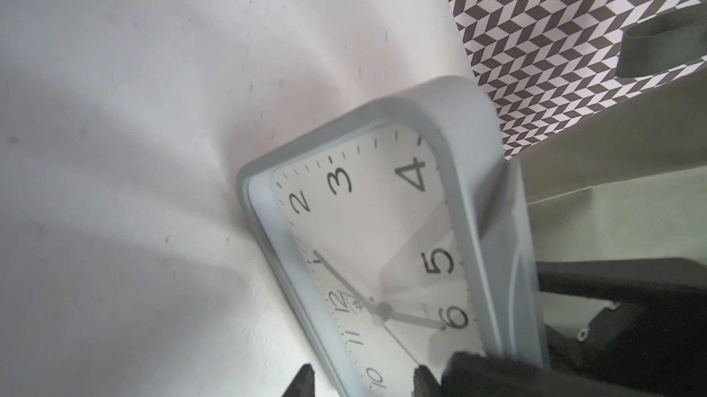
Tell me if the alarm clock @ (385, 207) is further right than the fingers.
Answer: yes
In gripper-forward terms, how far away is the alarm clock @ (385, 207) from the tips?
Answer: 1.7 cm
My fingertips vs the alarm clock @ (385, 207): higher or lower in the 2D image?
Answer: lower
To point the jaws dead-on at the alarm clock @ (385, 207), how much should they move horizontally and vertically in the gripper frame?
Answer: 1.4 cm right, 5.0 cm up
